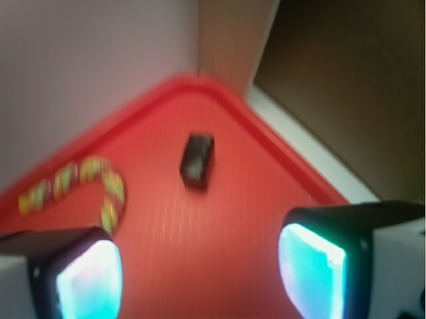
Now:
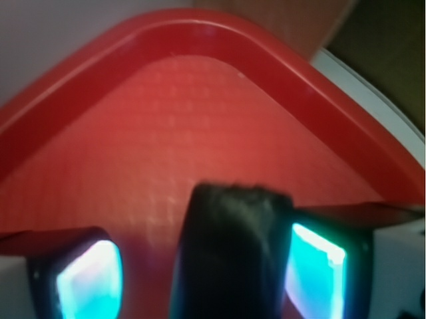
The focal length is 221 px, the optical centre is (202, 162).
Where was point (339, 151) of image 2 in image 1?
[255, 137]
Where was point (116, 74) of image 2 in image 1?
[162, 101]
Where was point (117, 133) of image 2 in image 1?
[161, 125]
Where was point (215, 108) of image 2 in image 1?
[203, 117]
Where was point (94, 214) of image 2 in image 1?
[151, 154]
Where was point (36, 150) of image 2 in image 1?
[127, 130]
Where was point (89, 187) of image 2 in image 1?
[149, 145]
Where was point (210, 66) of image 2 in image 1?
[202, 99]
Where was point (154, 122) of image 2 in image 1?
[176, 121]
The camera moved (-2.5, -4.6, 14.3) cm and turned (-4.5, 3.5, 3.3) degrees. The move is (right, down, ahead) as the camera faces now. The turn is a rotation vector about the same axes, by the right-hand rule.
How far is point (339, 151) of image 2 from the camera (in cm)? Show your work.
Match in image 1: (255, 137)
Lens distortion: too large to triangulate
Depth ~ 10.5 cm
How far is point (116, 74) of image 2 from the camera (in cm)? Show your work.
Match in image 1: (162, 101)
Lens distortion: small
With the camera's turn undone = (162, 101) rotated by (4.5, -3.5, -3.3) degrees = (143, 84)
Parallax in x = 143 - 116 = 27 px
Pixels from centre = 143 - 202 = -59 px
Depth = (focal length * move right - pixels from centre * move ahead) / parallax = (221 * (-2.5) - (-59) * 14.3) / 27 = (-552.5 - (-843.7)) / 27 = 291.2 / 27 = 10.8 cm
